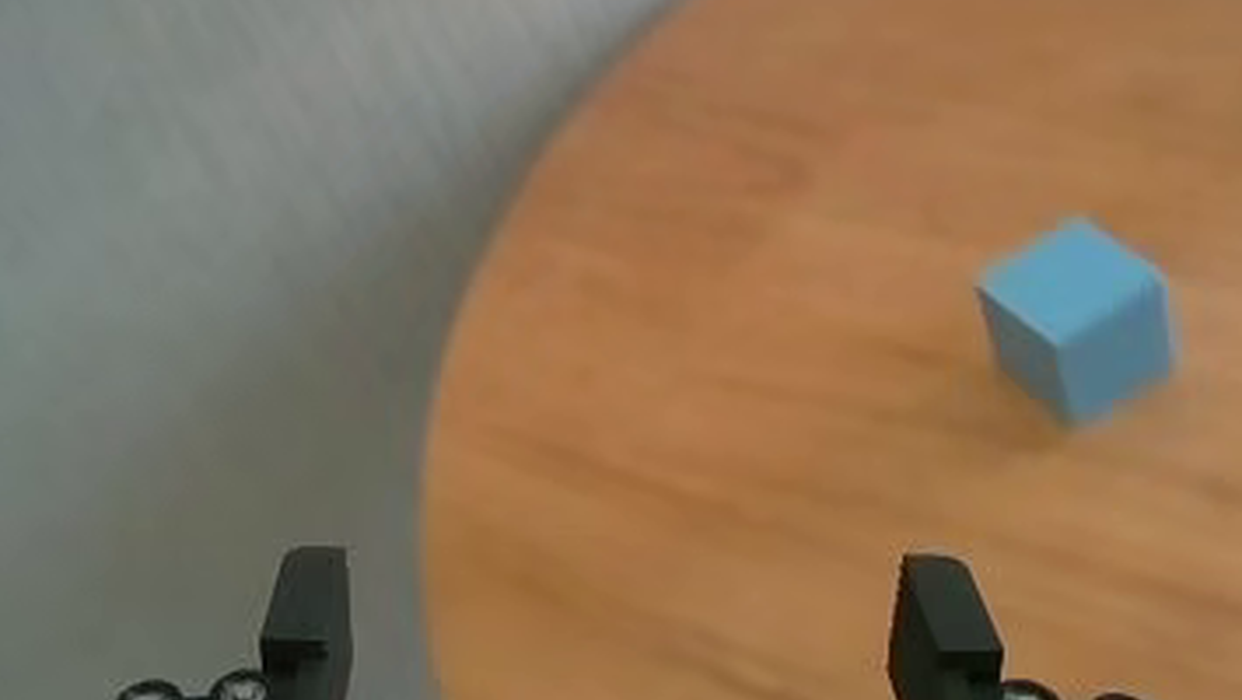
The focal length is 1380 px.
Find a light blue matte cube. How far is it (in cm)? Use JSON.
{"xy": [1079, 316], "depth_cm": 30.8}
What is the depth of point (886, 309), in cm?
37.7
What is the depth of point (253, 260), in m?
0.548
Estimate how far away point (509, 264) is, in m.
0.459
